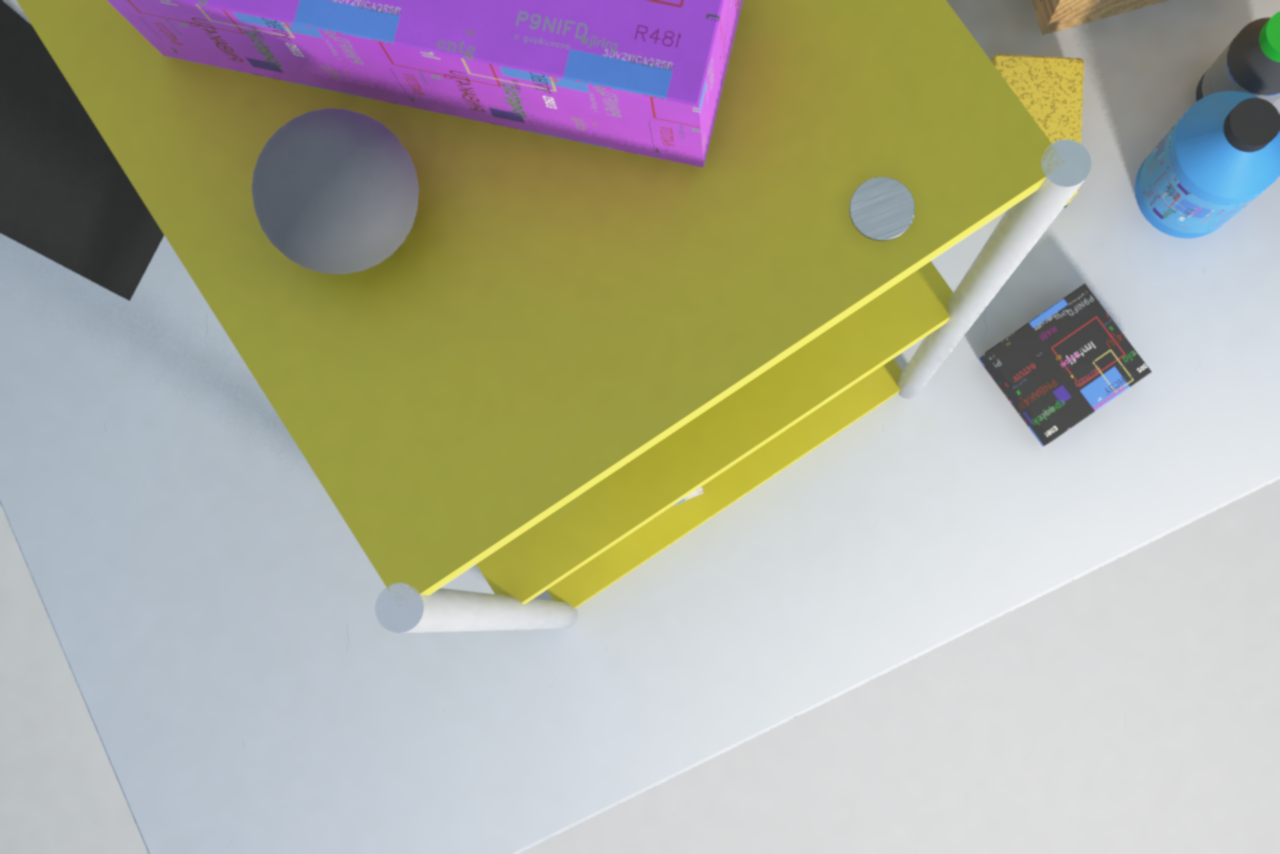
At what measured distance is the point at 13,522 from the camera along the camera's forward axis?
3.579ft

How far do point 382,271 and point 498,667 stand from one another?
545 millimetres

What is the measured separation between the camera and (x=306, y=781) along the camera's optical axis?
105.4 centimetres

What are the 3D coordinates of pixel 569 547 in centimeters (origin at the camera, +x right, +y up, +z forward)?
(-3.6, -6.2, 79.4)

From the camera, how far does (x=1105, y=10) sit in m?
1.070

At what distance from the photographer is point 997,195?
0.547m

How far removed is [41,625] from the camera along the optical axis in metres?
1.986

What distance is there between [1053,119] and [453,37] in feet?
2.118

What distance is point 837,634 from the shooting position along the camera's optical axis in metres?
1.044

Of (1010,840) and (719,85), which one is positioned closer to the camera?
(719,85)

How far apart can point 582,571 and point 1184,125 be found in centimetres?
48.4

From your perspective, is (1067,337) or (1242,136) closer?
(1242,136)

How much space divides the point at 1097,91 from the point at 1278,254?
0.168 metres

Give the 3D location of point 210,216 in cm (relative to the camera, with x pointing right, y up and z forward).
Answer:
(-15.8, 7.7, 56.5)

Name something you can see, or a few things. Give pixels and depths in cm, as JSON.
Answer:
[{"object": "coin", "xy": [882, 208], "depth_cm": 54.7}, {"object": "bottle", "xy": [1210, 164], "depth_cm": 95.2}]

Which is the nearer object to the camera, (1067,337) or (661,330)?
(661,330)

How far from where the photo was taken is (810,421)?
1.047 meters

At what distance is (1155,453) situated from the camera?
104.5 cm
